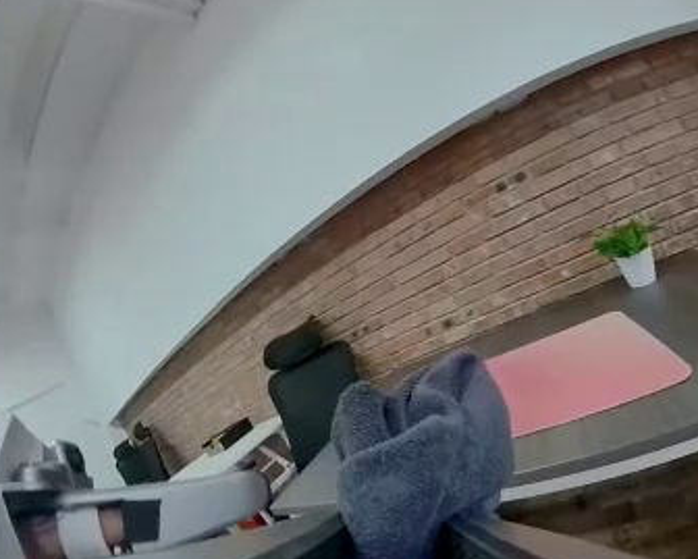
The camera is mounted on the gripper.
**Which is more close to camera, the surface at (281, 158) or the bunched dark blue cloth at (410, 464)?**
Going with the bunched dark blue cloth at (410, 464).

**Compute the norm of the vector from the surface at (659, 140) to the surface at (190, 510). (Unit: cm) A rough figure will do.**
About 133 cm, straight-line.

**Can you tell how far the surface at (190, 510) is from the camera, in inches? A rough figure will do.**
Estimated at 4 in.

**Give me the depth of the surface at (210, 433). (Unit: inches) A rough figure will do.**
The surface at (210, 433) sits about 84 in away.

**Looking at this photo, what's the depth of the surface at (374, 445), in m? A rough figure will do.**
Looks like 0.09 m.

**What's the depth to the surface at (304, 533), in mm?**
That's 73 mm.

